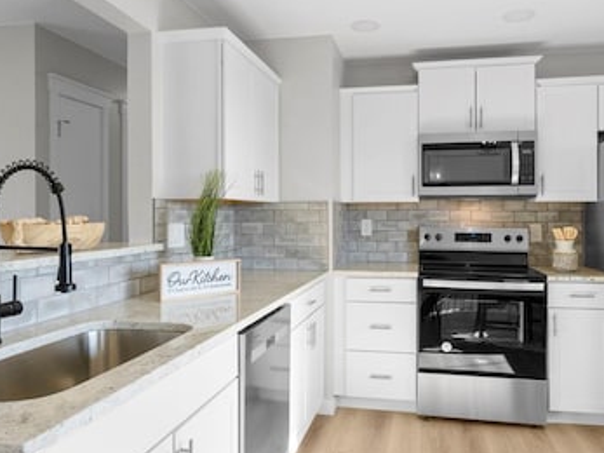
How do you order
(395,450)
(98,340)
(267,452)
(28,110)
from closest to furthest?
(98,340)
(267,452)
(395,450)
(28,110)

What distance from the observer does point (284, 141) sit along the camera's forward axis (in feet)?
11.1

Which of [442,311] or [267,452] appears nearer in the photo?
[267,452]

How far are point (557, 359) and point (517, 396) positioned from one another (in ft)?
1.08

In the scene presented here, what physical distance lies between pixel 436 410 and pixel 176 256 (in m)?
1.84

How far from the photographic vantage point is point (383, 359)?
3315 mm

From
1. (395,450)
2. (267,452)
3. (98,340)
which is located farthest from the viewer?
(395,450)

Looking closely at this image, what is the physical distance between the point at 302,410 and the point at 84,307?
4.15ft

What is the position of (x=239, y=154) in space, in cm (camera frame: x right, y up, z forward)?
(-32, 38, 272)

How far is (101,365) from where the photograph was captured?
1737mm

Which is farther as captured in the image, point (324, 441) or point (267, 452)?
point (324, 441)

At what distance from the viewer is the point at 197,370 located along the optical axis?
1530 mm

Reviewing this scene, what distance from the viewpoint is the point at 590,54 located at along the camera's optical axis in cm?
359

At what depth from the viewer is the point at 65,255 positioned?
149cm

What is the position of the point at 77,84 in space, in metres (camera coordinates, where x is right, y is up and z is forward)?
(-1.58, 1.00, 3.72)

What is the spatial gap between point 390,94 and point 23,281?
2.62 metres

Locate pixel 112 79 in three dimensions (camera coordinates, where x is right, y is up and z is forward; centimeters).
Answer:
(-152, 119, 424)

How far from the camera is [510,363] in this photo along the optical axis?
10.1ft

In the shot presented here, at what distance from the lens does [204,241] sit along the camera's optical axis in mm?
2564

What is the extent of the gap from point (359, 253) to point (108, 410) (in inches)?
119

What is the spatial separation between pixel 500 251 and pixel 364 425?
4.83 feet

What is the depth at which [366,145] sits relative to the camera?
359 cm
